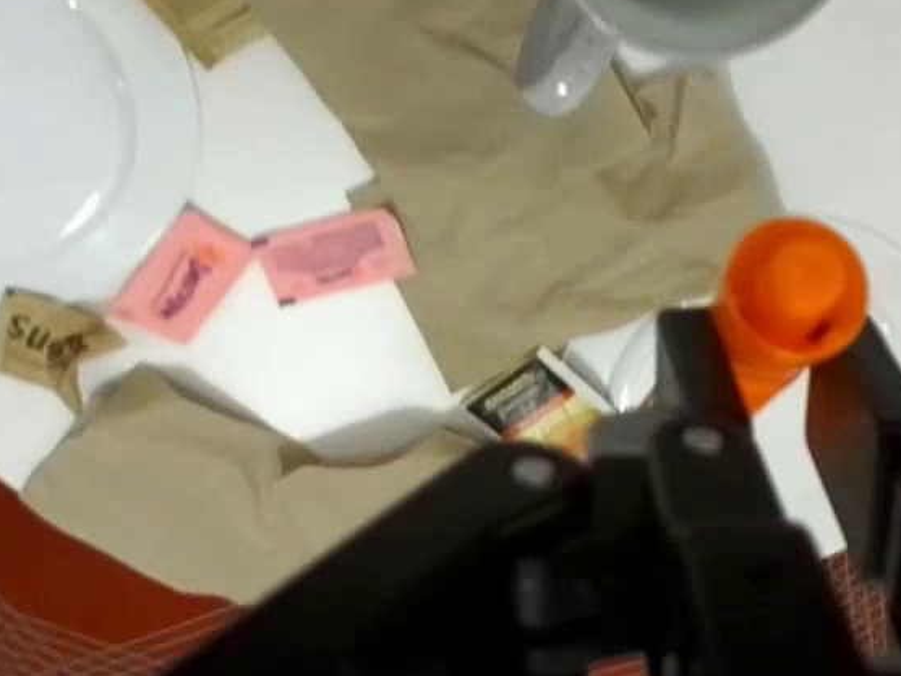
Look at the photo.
estimated width of the orange marker:
2.1 cm
